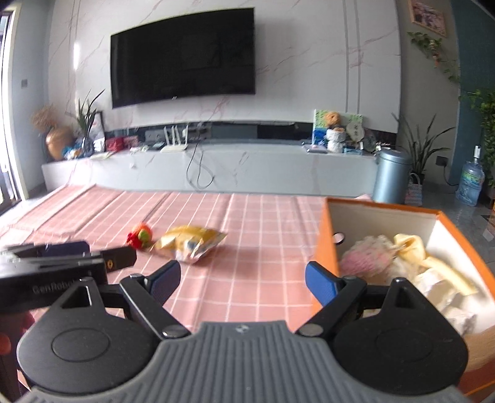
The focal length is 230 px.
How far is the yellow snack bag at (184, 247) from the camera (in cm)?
38.5
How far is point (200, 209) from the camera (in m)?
0.548
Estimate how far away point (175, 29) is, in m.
1.274
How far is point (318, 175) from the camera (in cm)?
152.6
